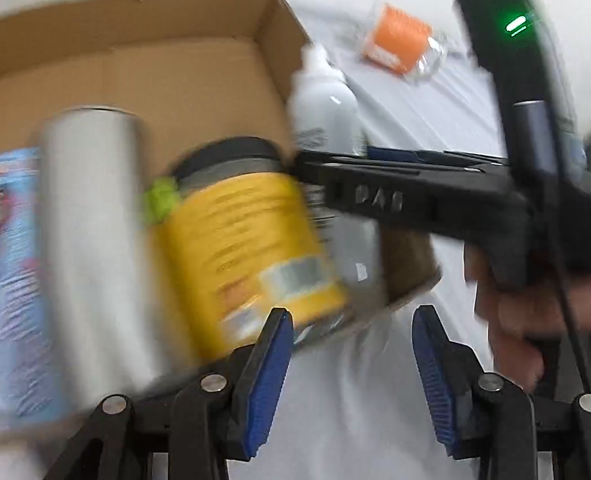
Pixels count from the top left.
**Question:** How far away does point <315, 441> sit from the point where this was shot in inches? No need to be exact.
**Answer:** 9 inches

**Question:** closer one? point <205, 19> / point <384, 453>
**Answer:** point <384, 453>

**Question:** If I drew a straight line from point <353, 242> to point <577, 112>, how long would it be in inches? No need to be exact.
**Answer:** 74 inches

